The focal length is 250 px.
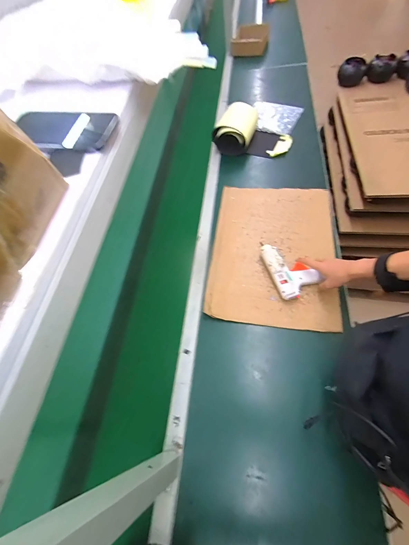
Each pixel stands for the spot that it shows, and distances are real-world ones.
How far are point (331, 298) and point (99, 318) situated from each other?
0.67 meters

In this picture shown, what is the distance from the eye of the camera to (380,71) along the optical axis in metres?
1.21

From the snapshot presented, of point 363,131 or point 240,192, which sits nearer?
point 240,192

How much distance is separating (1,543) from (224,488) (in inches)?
20.44

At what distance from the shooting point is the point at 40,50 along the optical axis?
24.17 inches

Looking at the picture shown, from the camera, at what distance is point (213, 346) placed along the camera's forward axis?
68.5cm

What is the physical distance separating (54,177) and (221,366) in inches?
23.58

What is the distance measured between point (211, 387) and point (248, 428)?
13.9 cm

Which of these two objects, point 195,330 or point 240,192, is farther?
point 240,192

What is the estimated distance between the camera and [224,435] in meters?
0.63

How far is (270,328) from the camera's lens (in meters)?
0.65

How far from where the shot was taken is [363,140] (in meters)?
1.09

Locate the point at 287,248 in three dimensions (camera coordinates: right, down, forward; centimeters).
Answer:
(25.4, -7.3, 76.1)

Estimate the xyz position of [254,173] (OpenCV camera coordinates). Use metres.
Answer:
(0.191, -0.376, 0.943)

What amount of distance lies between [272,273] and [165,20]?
22.00 inches

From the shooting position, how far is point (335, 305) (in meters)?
0.66

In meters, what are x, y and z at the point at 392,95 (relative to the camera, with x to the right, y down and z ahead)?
(0.894, -0.843, 1.177)

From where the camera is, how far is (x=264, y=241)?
789 millimetres

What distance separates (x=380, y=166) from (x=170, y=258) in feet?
3.30

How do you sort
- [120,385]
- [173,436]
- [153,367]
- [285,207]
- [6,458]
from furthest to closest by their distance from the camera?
[285,207]
[153,367]
[120,385]
[173,436]
[6,458]

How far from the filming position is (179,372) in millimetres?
638

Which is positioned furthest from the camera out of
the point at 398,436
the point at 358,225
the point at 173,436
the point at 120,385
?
the point at 358,225
